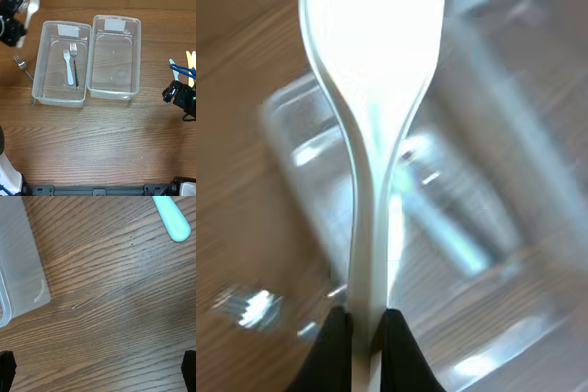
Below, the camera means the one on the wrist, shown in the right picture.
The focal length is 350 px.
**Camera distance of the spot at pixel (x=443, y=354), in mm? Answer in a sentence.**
The z-distance from the camera to the spot at pixel (x=443, y=354) is 347 millimetres.

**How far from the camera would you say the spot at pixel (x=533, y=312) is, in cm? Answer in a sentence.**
The depth of the spot at pixel (x=533, y=312) is 36.8 centimetres.

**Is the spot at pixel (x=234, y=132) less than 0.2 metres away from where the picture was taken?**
no

